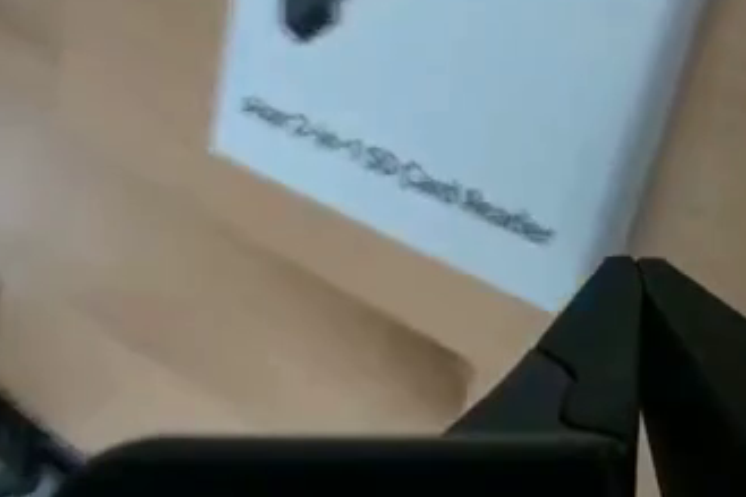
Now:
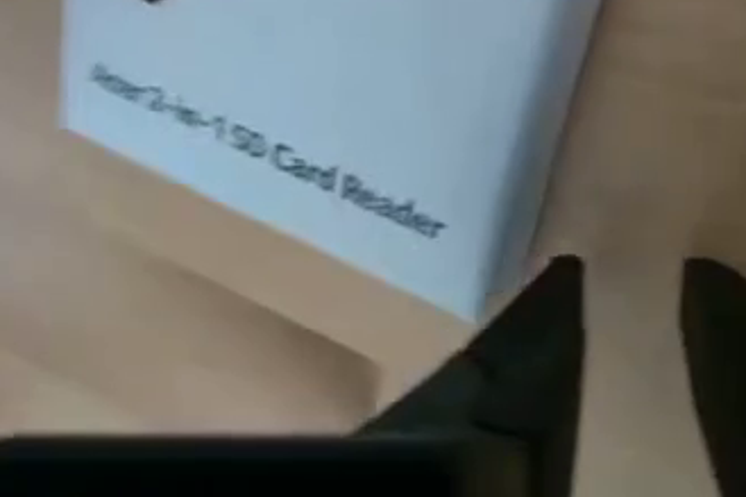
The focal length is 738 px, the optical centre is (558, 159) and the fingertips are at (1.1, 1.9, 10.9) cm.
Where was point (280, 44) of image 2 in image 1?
[417, 76]
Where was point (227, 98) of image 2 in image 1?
[364, 122]
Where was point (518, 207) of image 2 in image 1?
[614, 219]
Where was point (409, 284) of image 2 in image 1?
[514, 287]
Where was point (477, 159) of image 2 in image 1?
[589, 172]
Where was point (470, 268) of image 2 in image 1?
[571, 272]
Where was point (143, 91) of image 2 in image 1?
[290, 119]
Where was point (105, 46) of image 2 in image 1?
[260, 77]
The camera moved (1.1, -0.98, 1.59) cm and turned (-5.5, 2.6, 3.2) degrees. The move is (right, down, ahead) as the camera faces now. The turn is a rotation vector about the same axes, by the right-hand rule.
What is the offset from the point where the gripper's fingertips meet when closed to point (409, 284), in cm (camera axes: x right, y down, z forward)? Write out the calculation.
Same point in image 1: (514, 287)
Lens distortion: small
Corrected for the turn = (514, 287) rotated by (5.5, -2.6, -3.2) degrees = (486, 219)
Parallax in x = 486 - 409 = 77 px
Pixels from centre = 486 - 558 = -72 px
Depth = (focal length * move right - pixels from centre * move ahead) / parallax = (738 * 1.1 - (-72) * 1.59) / 77 = (811.8 - (-114.48)) / 77 = 926.28 / 77 = 12.0 cm
Right of the camera = (x - centre x) * depth / focal length = (409 - 558) * 12.0 / 738 = -2.4 cm
Down from the camera = (y - centre y) * depth / focal length = (284 - 159) * 12.0 / 738 = 2.0 cm
From the fingertips = (right, down, depth) - fingertips = (-2.4, 2.0, 12.0) - (1.1, 1.9, 10.9) = (-3.5, 0.1, 1.1) cm
Would closing now pinch that exact spot? maybe
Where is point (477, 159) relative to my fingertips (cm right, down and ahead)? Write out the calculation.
Same point in image 1: (589, 172)
Lens distortion: small
Corrected for the turn = (589, 172) rotated by (5.5, -2.6, -3.2) degrees = (554, 100)
Parallax in x = 554 - 477 = 77 px
Pixels from centre = 554 - 558 = -4 px
Depth = (focal length * move right - pixels from centre * move ahead) / parallax = (738 * 1.1 - (-4) * 1.59) / 77 = (811.8 - (-6.36)) / 77 = 818.16 / 77 = 10.6 cm
Right of the camera = (x - centre x) * depth / focal length = (477 - 558) * 10.6 / 738 = -1.2 cm
Down from the camera = (y - centre y) * depth / focal length = (159 - 159) * 10.6 / 738 = 0.0 cm
From the fingertips = (right, down, depth) - fingertips = (-1.2, 0.0, 10.6) - (1.1, 1.9, 10.9) = (-2.3, -1.9, -0.3) cm
Would closing now pinch that exact spot? no
